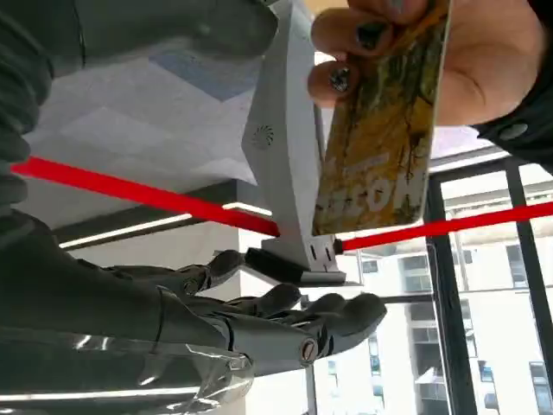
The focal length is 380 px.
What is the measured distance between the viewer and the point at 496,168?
121.14 inches

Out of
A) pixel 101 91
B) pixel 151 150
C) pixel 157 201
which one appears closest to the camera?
pixel 157 201

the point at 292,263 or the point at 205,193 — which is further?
the point at 205,193

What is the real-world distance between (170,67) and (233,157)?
3.880 feet

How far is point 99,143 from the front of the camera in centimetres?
243.6

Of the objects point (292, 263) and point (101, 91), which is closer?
point (292, 263)

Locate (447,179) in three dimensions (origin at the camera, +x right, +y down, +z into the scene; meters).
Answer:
(1.500, -0.247, 3.258)

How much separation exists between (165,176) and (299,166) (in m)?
2.155

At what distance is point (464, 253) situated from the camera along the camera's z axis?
3.218 metres

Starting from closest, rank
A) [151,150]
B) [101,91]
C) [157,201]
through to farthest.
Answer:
1. [157,201]
2. [101,91]
3. [151,150]

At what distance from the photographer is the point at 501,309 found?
2.984m

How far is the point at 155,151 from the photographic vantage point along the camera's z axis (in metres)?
2.638

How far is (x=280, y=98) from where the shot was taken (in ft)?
4.172

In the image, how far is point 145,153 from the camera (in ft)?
8.693

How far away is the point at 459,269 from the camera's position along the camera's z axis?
3.217 meters

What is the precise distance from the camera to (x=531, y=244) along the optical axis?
9.504 feet

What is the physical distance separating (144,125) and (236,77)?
0.755 m

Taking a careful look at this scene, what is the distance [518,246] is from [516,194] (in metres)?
0.433

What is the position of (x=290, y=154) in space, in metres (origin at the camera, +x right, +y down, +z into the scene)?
(0.047, -0.174, 1.227)

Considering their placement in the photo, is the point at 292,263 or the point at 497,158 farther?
the point at 497,158

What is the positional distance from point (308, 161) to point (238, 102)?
0.873 meters

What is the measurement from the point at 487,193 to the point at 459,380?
5.466 feet

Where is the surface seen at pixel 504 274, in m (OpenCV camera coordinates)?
(1.870, 0.551, 3.022)
